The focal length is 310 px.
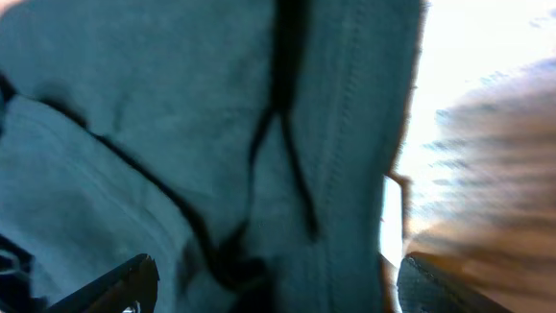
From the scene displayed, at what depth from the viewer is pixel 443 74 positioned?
0.09 meters

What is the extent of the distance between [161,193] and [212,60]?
5.9 cm

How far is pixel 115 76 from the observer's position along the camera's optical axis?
0.14 metres

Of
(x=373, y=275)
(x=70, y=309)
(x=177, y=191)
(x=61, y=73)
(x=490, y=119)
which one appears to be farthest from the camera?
(x=61, y=73)

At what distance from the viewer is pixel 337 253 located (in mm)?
106

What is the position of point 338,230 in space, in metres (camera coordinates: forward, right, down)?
(0.105, 0.020, 0.025)

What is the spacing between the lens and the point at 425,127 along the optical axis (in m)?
0.09

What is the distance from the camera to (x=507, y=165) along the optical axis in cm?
8.2

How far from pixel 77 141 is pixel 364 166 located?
0.13m

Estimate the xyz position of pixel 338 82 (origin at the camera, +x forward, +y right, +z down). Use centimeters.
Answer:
(9.9, 1.9, -2.4)

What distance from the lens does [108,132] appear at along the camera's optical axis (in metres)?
0.14

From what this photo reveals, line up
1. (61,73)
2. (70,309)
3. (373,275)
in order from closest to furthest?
(70,309), (373,275), (61,73)

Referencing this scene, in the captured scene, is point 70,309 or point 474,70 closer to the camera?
point 70,309

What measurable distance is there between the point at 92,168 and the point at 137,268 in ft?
0.28

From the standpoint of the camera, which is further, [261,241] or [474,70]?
[261,241]

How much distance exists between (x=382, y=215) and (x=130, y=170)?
0.349 feet

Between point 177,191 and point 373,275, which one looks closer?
point 373,275

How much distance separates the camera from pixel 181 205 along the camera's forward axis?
0.13 metres

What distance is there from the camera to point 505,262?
0.09 meters

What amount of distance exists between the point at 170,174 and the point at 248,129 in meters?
0.04

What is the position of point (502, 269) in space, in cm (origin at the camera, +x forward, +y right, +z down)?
(8.5, 6.2, 3.1)

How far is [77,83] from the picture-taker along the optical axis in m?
0.15
